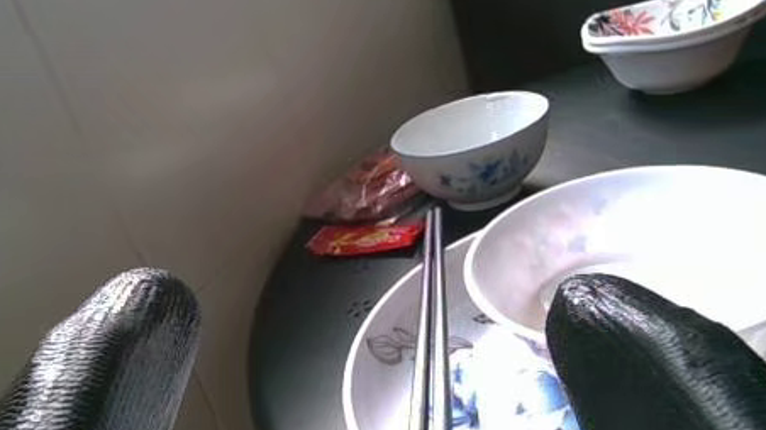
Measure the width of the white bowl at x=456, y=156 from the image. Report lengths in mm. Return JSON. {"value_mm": 94}
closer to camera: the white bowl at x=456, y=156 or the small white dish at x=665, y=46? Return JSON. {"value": "white bowl"}
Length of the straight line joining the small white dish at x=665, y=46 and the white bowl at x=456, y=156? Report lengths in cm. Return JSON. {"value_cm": 21.2}
